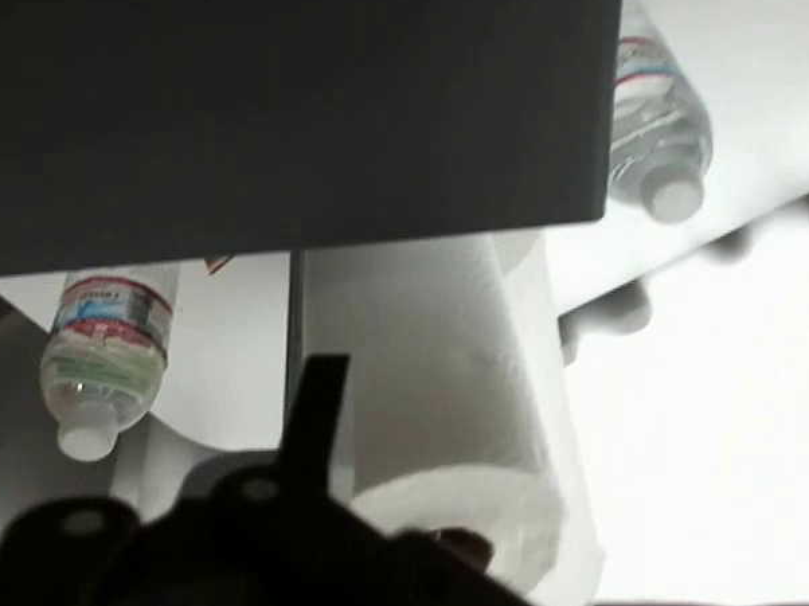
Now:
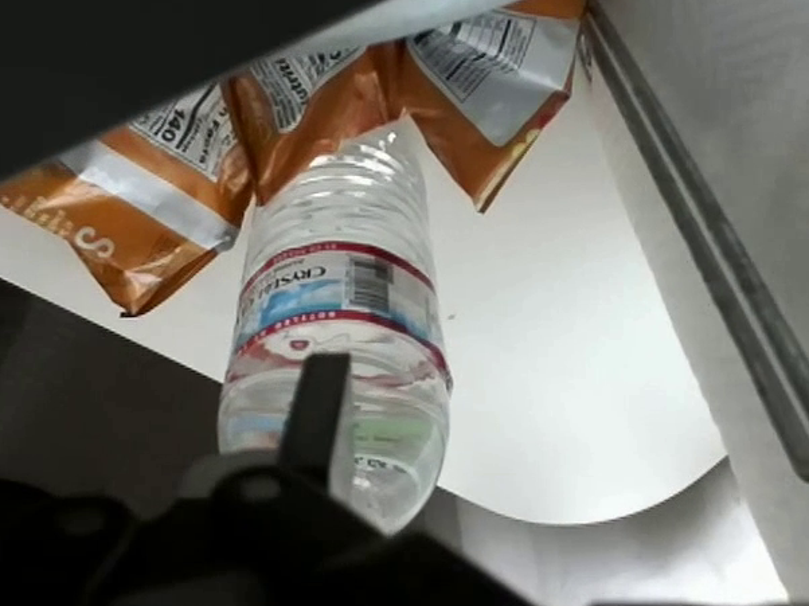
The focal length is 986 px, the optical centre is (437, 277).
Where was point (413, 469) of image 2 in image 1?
[140, 399]
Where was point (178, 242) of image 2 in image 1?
hidden
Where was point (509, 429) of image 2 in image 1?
[197, 384]
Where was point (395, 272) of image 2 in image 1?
[154, 304]
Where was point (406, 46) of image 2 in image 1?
hidden
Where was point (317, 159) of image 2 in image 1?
hidden
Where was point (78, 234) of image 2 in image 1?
out of view
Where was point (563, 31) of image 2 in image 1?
hidden
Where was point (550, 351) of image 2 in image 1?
[234, 345]
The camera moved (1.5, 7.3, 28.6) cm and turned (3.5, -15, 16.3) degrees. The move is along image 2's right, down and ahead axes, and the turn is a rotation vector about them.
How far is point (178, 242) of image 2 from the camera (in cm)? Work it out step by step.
Match in image 1: hidden, so can't triangulate
Depth ≈ 36.4 cm
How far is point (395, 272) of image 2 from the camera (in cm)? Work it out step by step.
Match in image 1: (154, 304)
Lens distortion: small
Corrected for the turn = (154, 304) rotated by (-3.5, 15, -16.3) degrees = (442, 402)
Parallax in y = 402 - 272 = 130 px
Pixels from centre = 402 - 277 = 125 px
Depth = (focal length · move down - pixels from centre · move ahead) / parallax = (986 · 7.3 - 125 · 28.6) / 130 = (7197.8 - 3575) / 130 = 3622.8 / 130 = 27.9 cm
